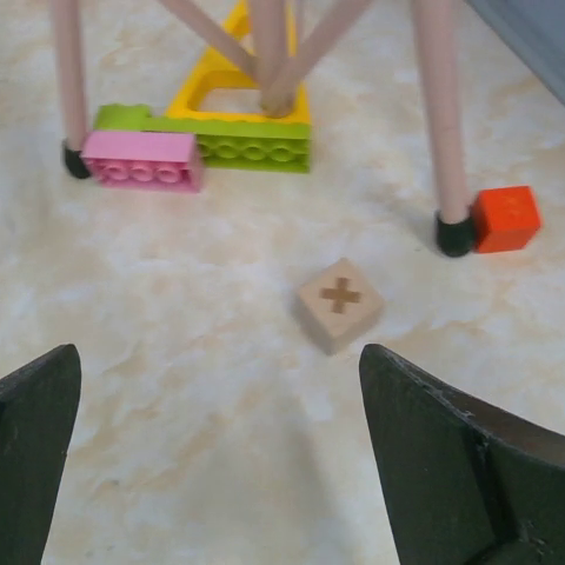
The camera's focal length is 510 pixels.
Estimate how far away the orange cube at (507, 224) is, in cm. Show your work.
Physical size ~ 3.1 cm
Opposite edges: (503, 188), (510, 249)
Apparent size = sqrt((510 - 503)**2 + (249 - 188)**2) = 61 px
Depth = focal length * physical size / apparent size = 510 * 3.1 / 61 = 25.9 cm
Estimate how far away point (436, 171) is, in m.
0.230
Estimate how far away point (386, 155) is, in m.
0.301
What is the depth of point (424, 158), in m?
0.297
